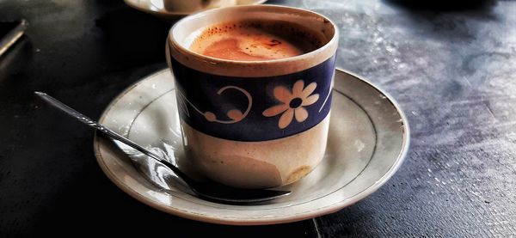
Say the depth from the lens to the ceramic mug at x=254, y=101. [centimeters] 25.1 centimeters.
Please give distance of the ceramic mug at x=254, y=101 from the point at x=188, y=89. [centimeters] 3.0 centimeters.
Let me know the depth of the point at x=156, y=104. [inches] 12.7 inches.
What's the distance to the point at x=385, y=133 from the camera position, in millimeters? 283 millimeters.
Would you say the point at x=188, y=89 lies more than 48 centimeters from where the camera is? No.
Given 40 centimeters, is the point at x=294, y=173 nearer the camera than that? Yes.
